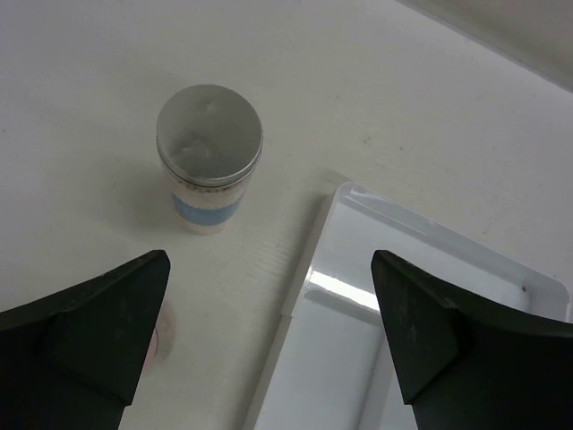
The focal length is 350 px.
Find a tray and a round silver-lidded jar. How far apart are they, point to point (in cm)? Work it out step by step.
Tray: at (329, 376), depth ~ 31.6 cm
Round silver-lidded jar: at (209, 130), depth ~ 19.0 cm
Offset across the image ~ 20.9 cm
Depth offset = 31.6 - 19.0 = 12.6 cm
Total distance = sqrt(offset across the image**2 + depth offset**2) = sqrt(20.9**2 + 12.6**2) = 24.4 cm
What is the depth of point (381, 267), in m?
0.137
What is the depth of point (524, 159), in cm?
43.1
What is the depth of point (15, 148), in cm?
30.4
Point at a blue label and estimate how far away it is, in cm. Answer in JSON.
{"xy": [201, 217], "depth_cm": 25.8}
